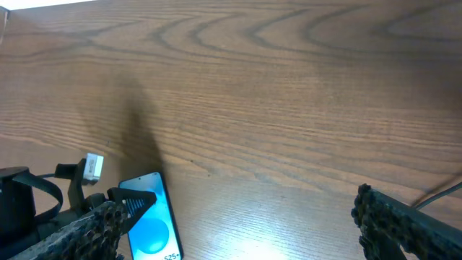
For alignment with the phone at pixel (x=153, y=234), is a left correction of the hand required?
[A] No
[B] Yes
B
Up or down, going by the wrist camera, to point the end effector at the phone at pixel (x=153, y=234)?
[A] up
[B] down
B
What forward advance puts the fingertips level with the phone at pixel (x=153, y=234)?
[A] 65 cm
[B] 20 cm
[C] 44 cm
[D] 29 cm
B
